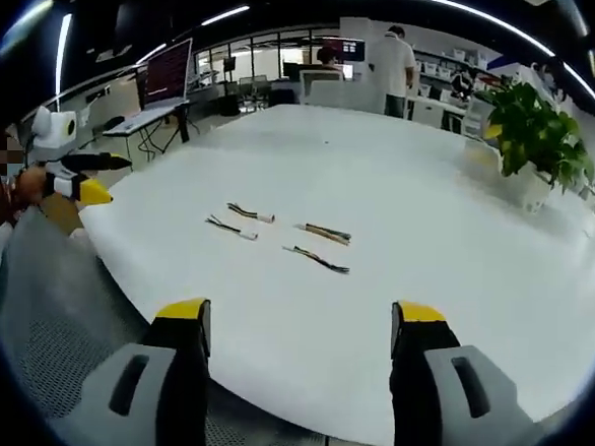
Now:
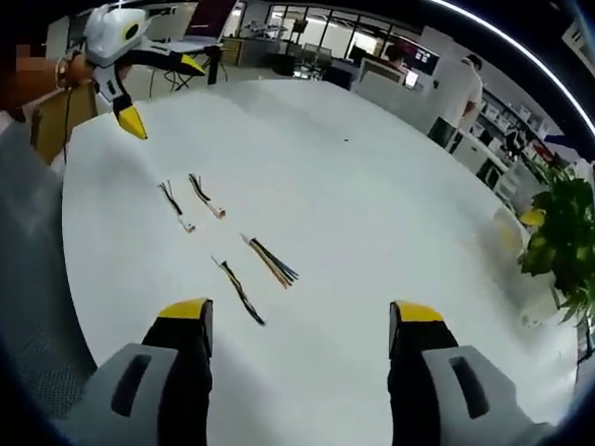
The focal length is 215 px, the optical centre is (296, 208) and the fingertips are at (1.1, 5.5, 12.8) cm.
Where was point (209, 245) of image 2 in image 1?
[276, 241]
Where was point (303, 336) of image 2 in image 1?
[378, 269]
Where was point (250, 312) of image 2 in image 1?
[332, 269]
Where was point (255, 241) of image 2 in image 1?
[309, 225]
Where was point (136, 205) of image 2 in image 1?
[196, 240]
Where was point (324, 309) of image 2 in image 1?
[381, 247]
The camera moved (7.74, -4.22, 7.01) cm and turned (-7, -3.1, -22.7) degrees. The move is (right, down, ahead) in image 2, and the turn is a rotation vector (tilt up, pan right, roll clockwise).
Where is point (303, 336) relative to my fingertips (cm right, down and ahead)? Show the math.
Same point in image 1: (378, 269)
Lens distortion: too large to triangulate
Depth ≈ 17.9 cm
Right of the camera ≈ 0.6 cm
Down from the camera ≈ 12.2 cm
Offset = (right, down, depth) - fingertips = (0.6, 12.2, 17.9) - (1.1, 5.5, 12.8) = (-0.5, 6.7, 5.1) cm
Between the fingers? no
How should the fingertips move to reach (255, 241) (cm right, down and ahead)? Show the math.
Same point in image 1: (309, 225)
Lens distortion: small
Corrected for the turn = (309, 225) rotated by (7, 3.1, 22.7) degrees = (318, 205)
Disparity in x = 318 - 255 = 63 px
Pixels from centre = 318 - 296 = 22 px
Depth = (focal length · move right - pixels from centre · move ahead) / disparity = (215 · 7.74 - 22 · 7.01) / 63 = (1664.1 - 154.22) / 63 = 1509.88 / 63 = 24.0 cm
Right of the camera = (x - centre x) · depth / focal length = (255 - 296) · 24.0 / 215 = -4.6 cm
Down from the camera = (y - centre y) · depth / focal length = (241 - 208) · 24.0 / 215 = 3.7 cm
Offset = (right, down, depth) - fingertips = (-4.6, 3.7, 24.0) - (1.1, 5.5, 12.8) = (-5.7, -1.8, 11.2) cm
Between the fingers? no
